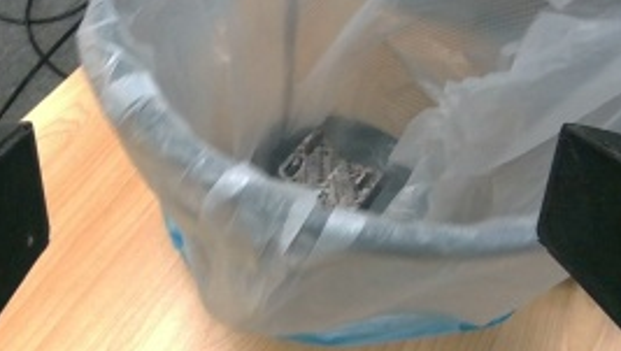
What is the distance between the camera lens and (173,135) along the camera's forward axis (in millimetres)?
150

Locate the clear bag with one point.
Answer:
(417, 87)

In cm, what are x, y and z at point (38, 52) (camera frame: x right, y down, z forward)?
(-71.8, -32.5, 125.0)

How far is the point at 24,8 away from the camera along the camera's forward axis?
4.311 ft

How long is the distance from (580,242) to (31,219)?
0.10m

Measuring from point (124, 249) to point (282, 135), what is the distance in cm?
16.1

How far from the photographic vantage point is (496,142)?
0.27 m

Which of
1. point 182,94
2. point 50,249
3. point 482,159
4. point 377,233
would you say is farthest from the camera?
point 50,249

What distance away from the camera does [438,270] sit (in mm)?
158

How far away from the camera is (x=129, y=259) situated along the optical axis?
402mm

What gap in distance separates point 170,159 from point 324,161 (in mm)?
291

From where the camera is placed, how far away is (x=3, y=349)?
0.36 m

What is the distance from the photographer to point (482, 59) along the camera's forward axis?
320 mm

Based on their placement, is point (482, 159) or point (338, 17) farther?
point (338, 17)

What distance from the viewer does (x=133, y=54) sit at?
16.9 centimetres

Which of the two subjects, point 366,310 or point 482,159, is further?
point 482,159

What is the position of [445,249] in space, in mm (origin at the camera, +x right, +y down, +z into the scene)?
(37, 20, 145)

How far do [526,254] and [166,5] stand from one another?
173 mm
